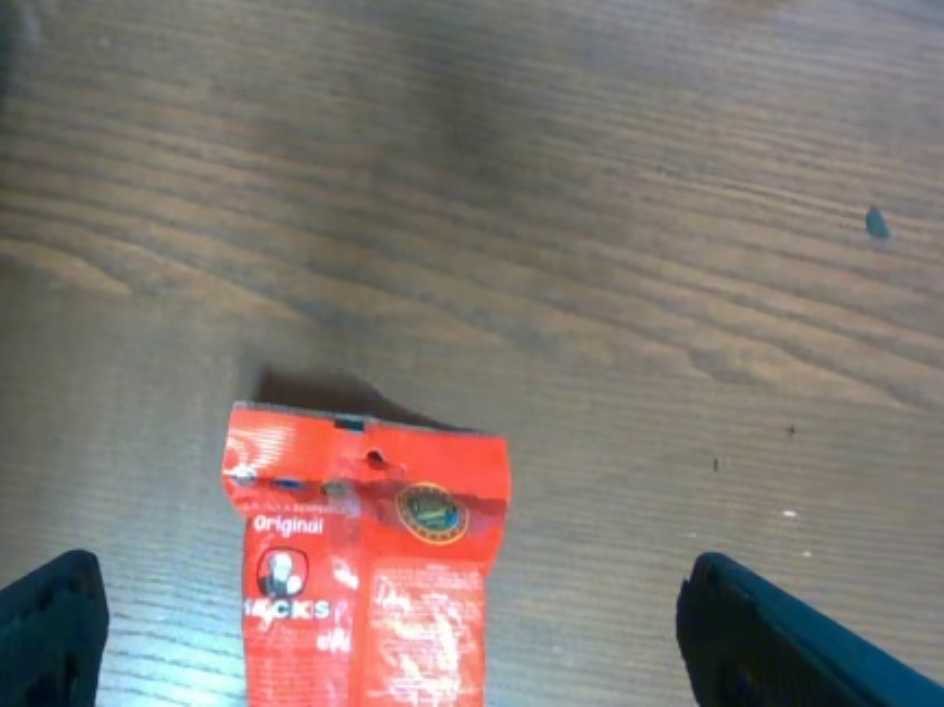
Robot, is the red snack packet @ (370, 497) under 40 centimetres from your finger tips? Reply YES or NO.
YES
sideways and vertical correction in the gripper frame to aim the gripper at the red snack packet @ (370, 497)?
0.6 centimetres to the left; 9.1 centimetres down
